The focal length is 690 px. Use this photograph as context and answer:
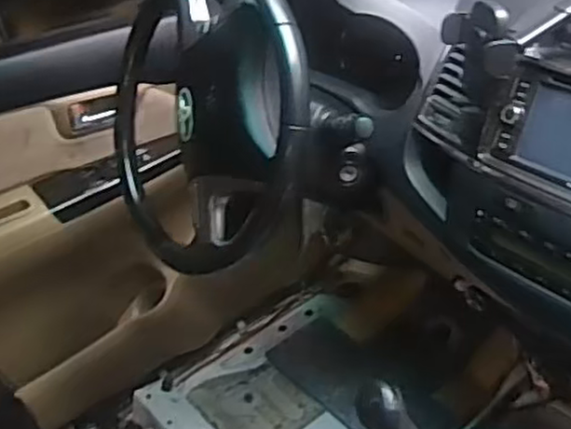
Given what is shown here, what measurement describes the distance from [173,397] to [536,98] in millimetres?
848

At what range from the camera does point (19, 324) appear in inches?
49.20

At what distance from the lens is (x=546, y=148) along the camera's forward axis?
2.160ft

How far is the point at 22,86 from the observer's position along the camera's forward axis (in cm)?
114.2

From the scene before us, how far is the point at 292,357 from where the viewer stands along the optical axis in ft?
4.49

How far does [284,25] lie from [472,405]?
78.5cm

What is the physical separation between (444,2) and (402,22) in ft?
0.23

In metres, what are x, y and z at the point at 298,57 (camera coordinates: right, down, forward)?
(0.014, -0.160, 0.694)

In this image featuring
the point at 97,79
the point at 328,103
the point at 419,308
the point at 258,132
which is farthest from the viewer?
the point at 419,308

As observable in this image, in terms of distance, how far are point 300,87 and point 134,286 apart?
0.77 m

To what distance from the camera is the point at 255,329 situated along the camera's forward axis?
1.46 metres

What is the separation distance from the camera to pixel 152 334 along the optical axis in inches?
51.34

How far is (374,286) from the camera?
149.1 centimetres

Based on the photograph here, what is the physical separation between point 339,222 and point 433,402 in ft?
1.37

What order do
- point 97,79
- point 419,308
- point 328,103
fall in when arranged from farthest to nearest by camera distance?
point 419,308 → point 97,79 → point 328,103

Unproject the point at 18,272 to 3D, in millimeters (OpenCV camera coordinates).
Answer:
(-450, 97, 1223)

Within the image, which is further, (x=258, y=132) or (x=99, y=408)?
(x=99, y=408)

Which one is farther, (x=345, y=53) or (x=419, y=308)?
(x=419, y=308)

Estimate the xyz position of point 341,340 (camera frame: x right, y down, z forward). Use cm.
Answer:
(11.3, 25.2, 137.8)

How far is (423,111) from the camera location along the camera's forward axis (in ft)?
2.55

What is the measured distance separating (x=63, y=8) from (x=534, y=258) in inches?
67.61

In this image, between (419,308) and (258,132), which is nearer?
(258,132)

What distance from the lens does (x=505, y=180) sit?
0.68m
